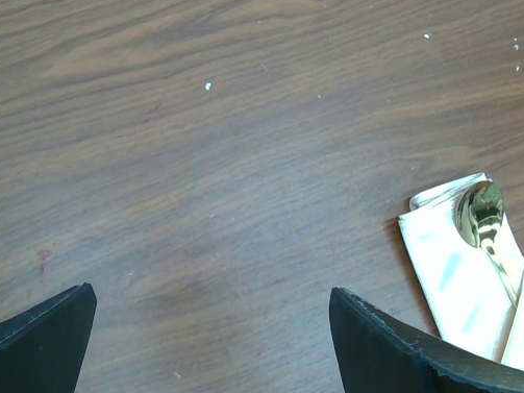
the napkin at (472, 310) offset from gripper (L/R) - 18.9 centimeters to the right.
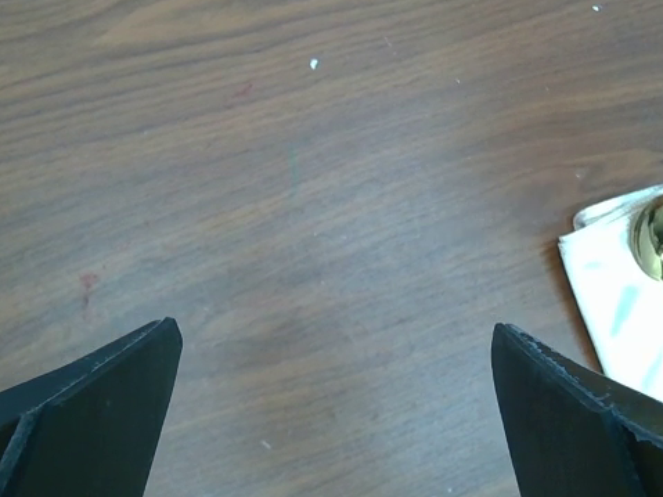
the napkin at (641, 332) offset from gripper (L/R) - 17.0 centimeters to the right.
